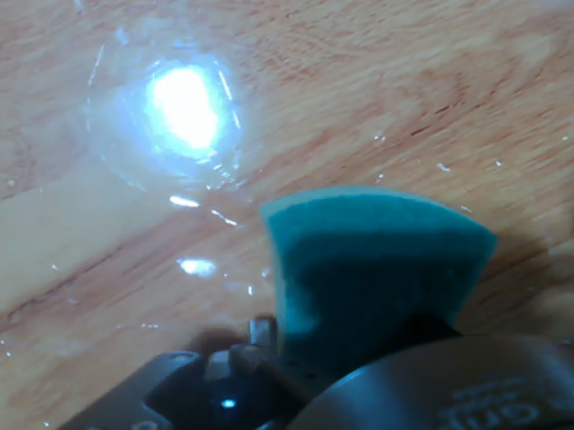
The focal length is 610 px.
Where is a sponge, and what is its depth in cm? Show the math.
Position in the image: (383, 254)
Edge pixels: (276, 290), (485, 262)
Apparent size = √((485 - 276)² + (290 - 262)²) = 211 px
Physical size ≈ 8.0 cm
Distance from the camera = focal length × physical size / apparent size = 610 × 8.0 / 211 = 23.1 cm
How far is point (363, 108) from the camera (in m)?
0.231
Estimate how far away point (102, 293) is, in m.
0.231
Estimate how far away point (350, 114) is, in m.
0.231
